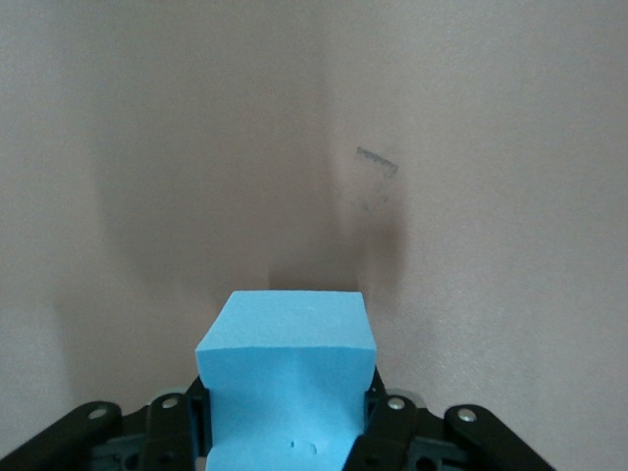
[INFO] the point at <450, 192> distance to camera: 17 cm
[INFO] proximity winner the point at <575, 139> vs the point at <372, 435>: the point at <372, 435>
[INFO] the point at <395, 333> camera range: 18 cm
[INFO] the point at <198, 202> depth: 18 cm
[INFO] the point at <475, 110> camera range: 16 cm
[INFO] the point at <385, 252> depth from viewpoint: 18 cm
